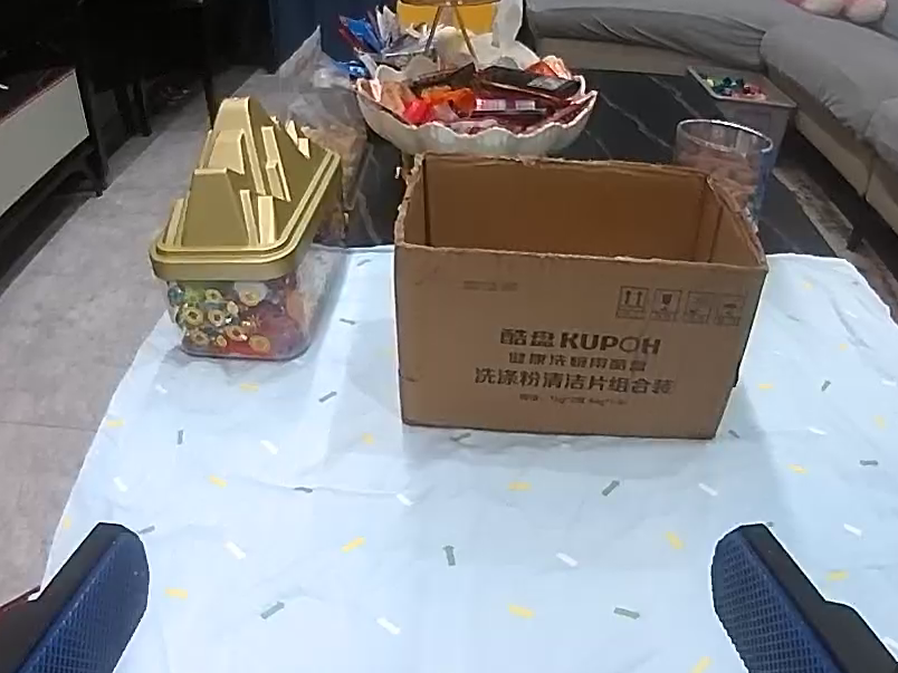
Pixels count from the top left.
check: width of the cardboard box at pixel (559, 294) < 50 centimetres? True or false?
true
The light blue cloth at pixel (447, 641) vs the gold lid at pixel (260, 182), which is nearer the lens?
the light blue cloth
